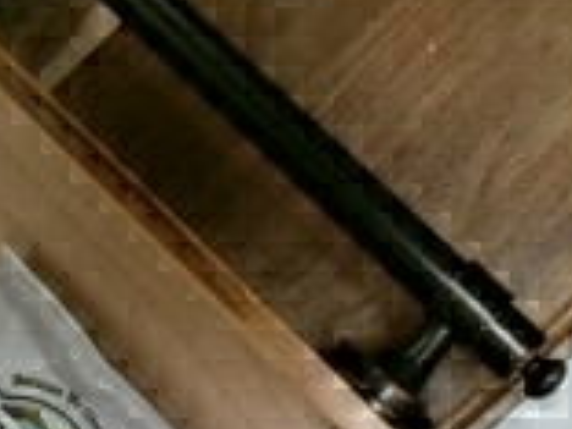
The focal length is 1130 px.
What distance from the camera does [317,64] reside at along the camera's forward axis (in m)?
0.464

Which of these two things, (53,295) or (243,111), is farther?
(53,295)

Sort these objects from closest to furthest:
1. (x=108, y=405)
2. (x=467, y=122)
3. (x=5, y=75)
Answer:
(x=5, y=75), (x=108, y=405), (x=467, y=122)

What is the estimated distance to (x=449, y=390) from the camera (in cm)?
44.1

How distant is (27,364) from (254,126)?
0.407 feet

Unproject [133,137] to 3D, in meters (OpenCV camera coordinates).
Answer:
(-0.062, -0.032, 0.464)

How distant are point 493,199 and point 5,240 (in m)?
0.194

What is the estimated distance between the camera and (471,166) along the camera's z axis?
17.89 inches

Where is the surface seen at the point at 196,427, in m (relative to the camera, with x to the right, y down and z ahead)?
(-0.035, 0.082, 0.434)

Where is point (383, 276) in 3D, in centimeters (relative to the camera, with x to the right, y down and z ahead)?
(3.9, 2.5, 45.1)

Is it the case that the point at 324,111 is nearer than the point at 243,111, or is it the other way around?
the point at 243,111

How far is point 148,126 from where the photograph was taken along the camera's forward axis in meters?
0.464

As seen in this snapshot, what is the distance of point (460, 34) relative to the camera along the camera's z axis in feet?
1.513

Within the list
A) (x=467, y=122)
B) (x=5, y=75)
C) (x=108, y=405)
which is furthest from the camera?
(x=467, y=122)

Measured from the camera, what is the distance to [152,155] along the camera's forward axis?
0.463m

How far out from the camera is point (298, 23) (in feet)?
1.530

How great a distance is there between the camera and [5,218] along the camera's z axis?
1.467 feet

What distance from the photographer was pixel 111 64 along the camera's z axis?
46.6 cm

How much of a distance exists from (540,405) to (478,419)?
3.2 centimetres

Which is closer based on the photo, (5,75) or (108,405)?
(5,75)

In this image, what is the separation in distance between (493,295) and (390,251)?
0.121 ft

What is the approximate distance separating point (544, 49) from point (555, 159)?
1.75 inches

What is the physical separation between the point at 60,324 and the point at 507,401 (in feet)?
0.570
